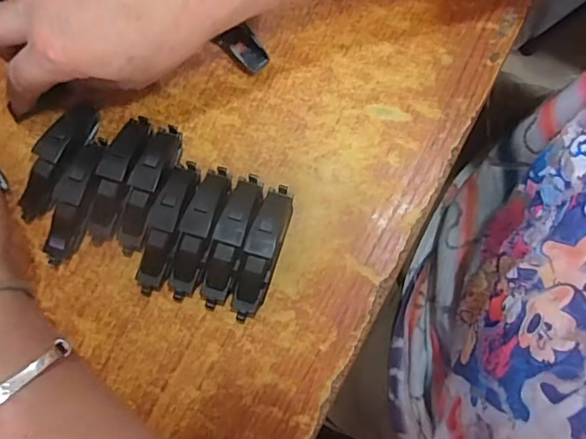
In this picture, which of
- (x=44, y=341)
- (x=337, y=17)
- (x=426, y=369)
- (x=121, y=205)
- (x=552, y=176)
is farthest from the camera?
(x=426, y=369)

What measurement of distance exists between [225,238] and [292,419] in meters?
0.11

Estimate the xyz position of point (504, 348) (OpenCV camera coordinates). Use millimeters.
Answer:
(117, 71, 287)

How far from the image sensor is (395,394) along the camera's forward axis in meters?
0.43

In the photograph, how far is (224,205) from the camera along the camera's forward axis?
0.31 m

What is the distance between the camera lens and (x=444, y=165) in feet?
1.08

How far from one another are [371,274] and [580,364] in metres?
0.12

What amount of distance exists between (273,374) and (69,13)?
22.4cm

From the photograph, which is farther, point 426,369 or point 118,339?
point 426,369

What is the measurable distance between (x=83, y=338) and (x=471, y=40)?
0.31m

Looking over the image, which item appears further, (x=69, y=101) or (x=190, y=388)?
(x=69, y=101)

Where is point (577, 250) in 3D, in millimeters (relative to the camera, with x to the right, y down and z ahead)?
(144, 16, 264)

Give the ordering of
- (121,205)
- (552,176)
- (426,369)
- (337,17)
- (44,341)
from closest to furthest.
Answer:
1. (44,341)
2. (552,176)
3. (121,205)
4. (337,17)
5. (426,369)

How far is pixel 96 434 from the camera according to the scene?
0.23m

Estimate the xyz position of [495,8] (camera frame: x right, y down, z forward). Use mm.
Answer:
(136, -142, 349)

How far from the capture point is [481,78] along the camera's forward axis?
0.34 metres

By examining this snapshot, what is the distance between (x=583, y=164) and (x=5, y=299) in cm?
29.4

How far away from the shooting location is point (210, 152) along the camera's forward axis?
0.34 m

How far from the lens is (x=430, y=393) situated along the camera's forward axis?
0.42m

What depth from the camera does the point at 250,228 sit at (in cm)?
30.5

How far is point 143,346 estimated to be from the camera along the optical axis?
1.026 ft

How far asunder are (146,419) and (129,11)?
0.741 ft
